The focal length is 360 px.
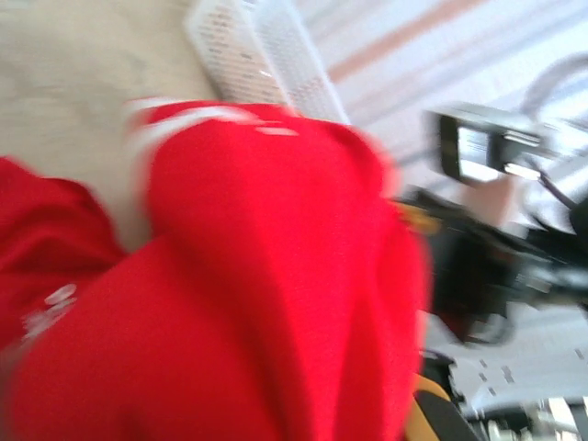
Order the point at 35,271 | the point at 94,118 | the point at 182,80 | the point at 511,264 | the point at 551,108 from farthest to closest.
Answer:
the point at 551,108
the point at 182,80
the point at 94,118
the point at 35,271
the point at 511,264

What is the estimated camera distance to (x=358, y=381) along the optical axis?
2.81 inches

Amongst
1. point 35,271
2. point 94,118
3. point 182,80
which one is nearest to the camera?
point 35,271

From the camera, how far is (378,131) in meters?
0.748

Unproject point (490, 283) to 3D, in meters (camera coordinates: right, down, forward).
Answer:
(0.113, 0.037, 0.201)

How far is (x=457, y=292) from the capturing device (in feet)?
0.719

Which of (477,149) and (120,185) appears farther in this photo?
(120,185)

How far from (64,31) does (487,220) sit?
1.278 ft

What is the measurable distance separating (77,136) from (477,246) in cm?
31.3

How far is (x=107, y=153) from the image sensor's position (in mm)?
316

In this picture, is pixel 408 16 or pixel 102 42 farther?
pixel 408 16

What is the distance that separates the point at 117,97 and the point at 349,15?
0.542 m

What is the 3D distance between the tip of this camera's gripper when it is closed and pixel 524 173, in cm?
18.3

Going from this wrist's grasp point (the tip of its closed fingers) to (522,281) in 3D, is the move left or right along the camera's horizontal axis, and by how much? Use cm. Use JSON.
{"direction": "right", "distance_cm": 12.5}

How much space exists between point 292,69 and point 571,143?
560 mm

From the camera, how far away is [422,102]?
70.5cm

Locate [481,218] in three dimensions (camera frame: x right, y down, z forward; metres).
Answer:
(0.133, 0.000, 0.246)

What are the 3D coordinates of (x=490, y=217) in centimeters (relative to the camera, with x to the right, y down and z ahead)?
(13.8, -0.1, 24.5)

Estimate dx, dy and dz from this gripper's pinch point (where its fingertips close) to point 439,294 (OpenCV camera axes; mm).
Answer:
(93, 14, 131)

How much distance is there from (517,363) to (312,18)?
704 mm

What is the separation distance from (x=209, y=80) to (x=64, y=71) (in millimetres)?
231

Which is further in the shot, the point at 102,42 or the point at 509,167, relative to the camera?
the point at 102,42

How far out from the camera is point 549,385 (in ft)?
1.431

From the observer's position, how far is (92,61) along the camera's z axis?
1.109 feet

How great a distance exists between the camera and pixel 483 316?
20.1 cm

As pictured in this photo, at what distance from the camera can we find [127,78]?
0.371m

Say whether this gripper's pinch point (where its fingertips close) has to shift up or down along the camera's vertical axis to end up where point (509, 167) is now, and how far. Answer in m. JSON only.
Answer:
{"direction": "up", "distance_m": 0.063}
